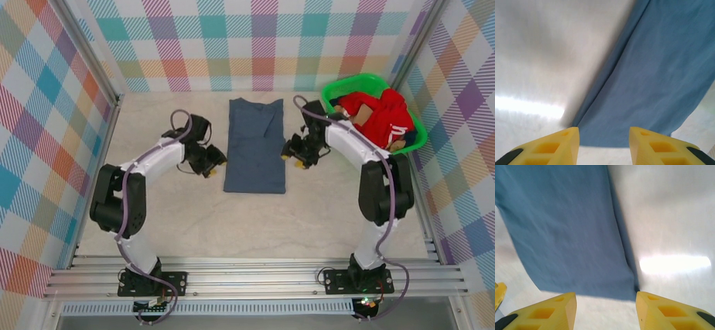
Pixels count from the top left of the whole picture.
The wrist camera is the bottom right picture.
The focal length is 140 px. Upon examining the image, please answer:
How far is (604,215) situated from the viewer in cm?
15.9

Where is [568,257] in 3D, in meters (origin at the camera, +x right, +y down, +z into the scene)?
(-0.056, 0.016, 0.217)

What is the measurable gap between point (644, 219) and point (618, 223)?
31 millimetres

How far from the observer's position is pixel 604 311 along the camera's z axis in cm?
25.1

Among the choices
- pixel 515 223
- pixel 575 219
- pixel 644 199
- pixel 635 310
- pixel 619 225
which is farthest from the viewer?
pixel 515 223

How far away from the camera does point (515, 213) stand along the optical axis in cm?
23.0

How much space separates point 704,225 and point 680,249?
31 millimetres

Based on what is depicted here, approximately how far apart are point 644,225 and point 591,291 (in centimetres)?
14.7

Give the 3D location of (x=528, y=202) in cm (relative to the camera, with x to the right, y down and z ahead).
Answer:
(-11.4, -6.9, 20.3)

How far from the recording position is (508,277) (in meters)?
0.380

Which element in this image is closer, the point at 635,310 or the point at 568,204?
the point at 568,204

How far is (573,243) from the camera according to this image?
0.652ft

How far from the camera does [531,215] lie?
0.214 m

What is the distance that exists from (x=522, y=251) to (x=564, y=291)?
0.118 m

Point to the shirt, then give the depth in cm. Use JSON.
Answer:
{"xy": [567, 230], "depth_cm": 19.3}

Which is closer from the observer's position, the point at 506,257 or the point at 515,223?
the point at 515,223

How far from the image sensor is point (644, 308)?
0.242 feet

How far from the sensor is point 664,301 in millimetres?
73
